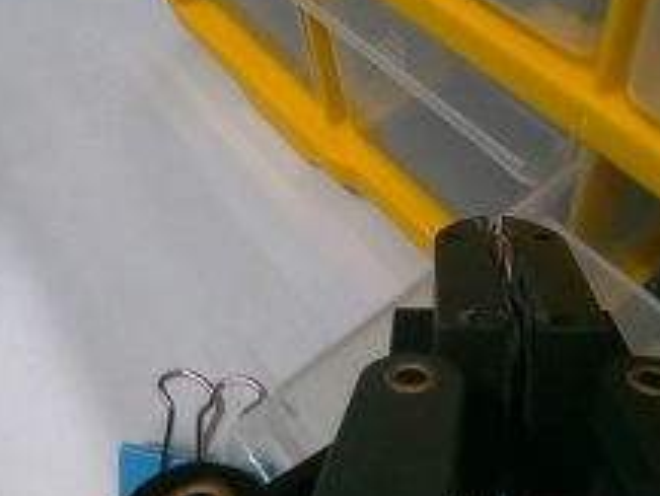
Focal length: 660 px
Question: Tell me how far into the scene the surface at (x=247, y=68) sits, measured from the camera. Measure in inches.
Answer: 11.7

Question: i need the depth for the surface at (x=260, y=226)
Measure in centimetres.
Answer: 27.4

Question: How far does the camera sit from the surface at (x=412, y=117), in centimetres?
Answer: 20.8

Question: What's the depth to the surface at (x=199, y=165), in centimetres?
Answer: 30.0

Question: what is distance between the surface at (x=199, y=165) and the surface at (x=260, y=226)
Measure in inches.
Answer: 1.9

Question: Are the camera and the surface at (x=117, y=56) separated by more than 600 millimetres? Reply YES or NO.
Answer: NO.

